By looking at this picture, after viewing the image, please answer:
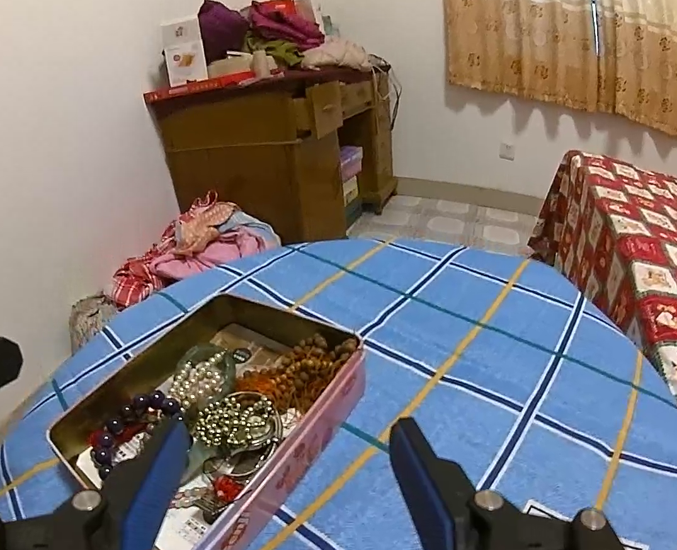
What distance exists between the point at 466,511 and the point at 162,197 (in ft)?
4.971

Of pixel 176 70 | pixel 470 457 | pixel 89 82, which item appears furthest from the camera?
pixel 176 70

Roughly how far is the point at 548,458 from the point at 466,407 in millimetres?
73

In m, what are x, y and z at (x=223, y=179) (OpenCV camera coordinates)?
(-0.397, -0.346, 1.307)

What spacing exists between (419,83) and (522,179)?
77.2 centimetres

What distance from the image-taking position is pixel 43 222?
0.913 meters

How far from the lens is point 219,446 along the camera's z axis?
218mm

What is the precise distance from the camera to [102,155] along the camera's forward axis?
1.075m

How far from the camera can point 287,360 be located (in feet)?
0.932

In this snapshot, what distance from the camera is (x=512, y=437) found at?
0.231 meters

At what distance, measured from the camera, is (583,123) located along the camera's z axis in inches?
65.15

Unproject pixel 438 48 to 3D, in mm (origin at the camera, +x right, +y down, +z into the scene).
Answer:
(569, -1221, 1778)

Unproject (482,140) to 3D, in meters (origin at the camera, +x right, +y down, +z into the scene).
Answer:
(0.815, -0.759, 1.973)

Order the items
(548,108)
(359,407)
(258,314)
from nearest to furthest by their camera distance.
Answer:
(359,407)
(258,314)
(548,108)

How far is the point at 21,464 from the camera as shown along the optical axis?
0.199m

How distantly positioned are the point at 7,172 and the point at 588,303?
1.295 metres

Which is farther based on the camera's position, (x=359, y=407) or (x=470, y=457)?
(x=359, y=407)

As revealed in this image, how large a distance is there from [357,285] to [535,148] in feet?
6.435

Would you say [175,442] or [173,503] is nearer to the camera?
[175,442]

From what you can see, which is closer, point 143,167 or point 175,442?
point 175,442

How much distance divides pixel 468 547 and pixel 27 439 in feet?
1.107

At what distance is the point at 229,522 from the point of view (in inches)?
6.25

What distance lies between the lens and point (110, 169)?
1121mm
